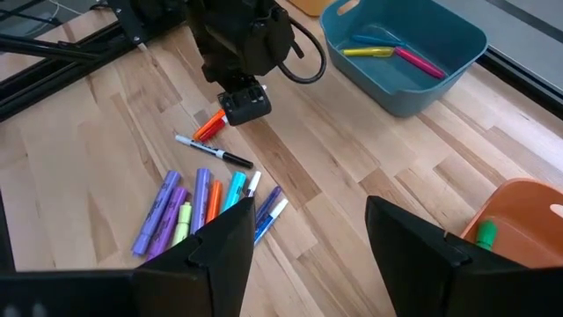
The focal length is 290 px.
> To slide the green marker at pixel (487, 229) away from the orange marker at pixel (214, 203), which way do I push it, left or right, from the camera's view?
Right.
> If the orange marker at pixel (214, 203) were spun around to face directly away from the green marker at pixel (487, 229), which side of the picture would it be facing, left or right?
Left.
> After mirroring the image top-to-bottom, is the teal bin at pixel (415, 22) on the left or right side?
Right.
